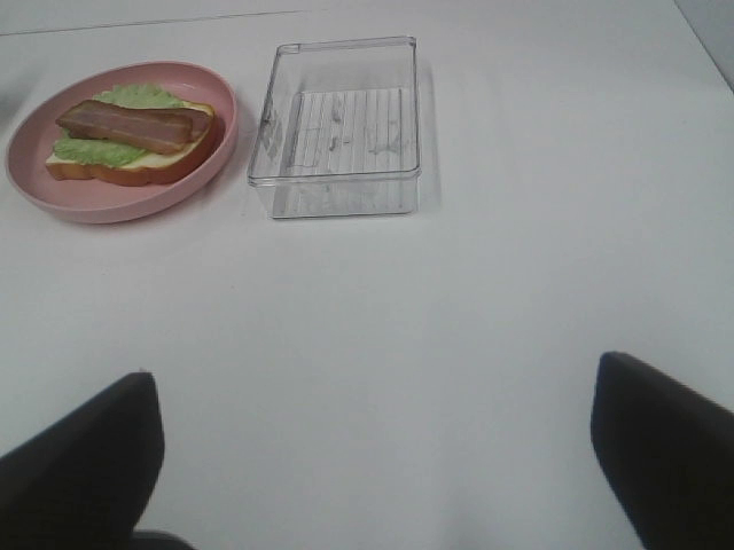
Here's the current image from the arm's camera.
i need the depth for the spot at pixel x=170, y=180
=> 49.2 centimeters.
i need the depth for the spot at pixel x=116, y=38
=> 67.0 centimeters.
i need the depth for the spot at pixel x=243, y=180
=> 50.2 centimeters.
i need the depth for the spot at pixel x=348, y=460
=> 33.7 centimeters.
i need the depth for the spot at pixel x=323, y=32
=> 63.8 centimeters.
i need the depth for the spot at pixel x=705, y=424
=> 8.8 centimeters.
